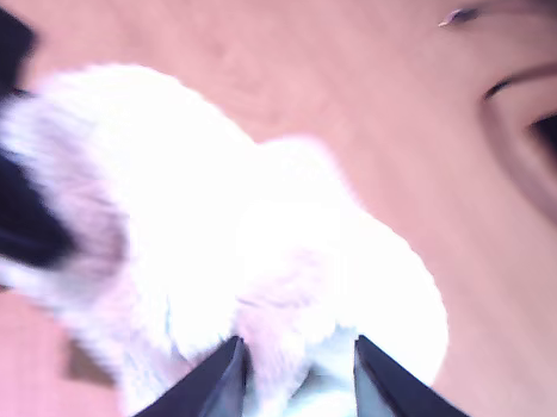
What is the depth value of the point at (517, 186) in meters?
0.348 m
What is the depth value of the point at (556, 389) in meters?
0.283 m
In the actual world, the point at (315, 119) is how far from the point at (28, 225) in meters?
0.250 m
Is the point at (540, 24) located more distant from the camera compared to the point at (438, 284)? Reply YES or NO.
YES
